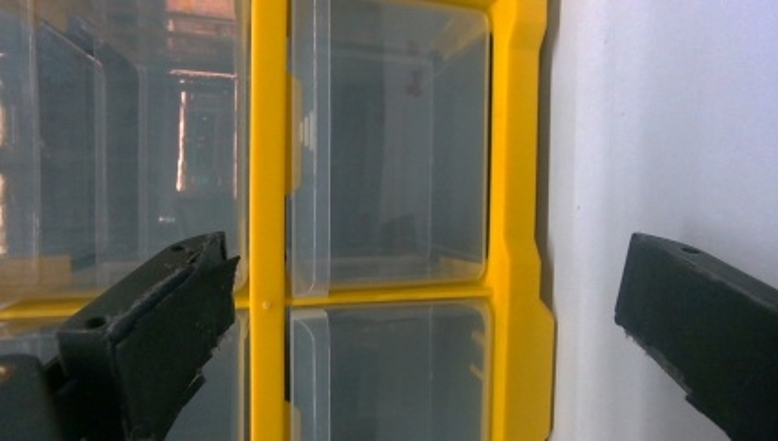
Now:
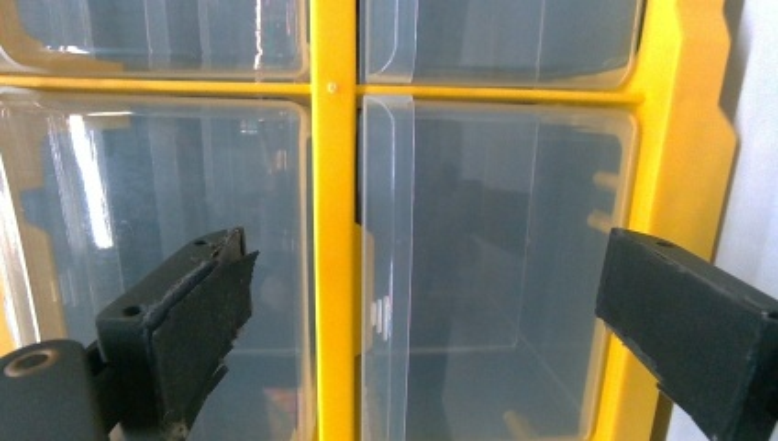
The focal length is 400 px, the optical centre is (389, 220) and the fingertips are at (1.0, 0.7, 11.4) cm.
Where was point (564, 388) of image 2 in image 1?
out of view
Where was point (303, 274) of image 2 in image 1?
out of view
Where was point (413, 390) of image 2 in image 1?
out of view
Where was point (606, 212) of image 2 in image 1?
[478, 367]
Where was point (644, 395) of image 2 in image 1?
out of view
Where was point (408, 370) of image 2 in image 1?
out of view
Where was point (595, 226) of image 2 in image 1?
[474, 373]
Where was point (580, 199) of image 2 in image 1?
[462, 354]
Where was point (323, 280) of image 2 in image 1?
out of view
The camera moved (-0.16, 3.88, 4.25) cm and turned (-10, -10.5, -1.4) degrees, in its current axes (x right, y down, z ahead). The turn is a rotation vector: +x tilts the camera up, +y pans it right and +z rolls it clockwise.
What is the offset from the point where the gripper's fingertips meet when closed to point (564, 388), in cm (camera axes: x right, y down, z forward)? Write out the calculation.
Same point in image 1: out of view, so can't triangulate
Depth by eye ~ 14.0 cm
Right of the camera = (x - centre x) * depth / focal length = (564 - 389) * 14.0 / 400 = 6.1 cm
Down from the camera = (y - centre y) * depth / focal length = (388 - 220) * 14.0 / 400 = 5.9 cm
Offset = (right, down, depth) - fingertips = (6.1, 5.9, 14.0) - (1.0, 0.7, 11.4) = (5.1, 5.2, 2.6) cm
Would the fingertips close on that exact spot? no
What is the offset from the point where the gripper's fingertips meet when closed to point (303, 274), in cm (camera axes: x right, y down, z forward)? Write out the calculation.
Same point in image 1: out of view, so can't triangulate
Depth by eye ~ 12.3 cm
Right of the camera = (x - centre x) * depth / focal length = (303 - 389) * 12.3 / 400 = -2.6 cm
Down from the camera = (y - centre y) * depth / focal length = (274 - 220) * 12.3 / 400 = 1.7 cm
Offset = (right, down, depth) - fingertips = (-2.6, 1.7, 12.3) - (1.0, 0.7, 11.4) = (-3.6, 1.0, 0.9) cm
Would the fingertips close on that exact spot? maybe
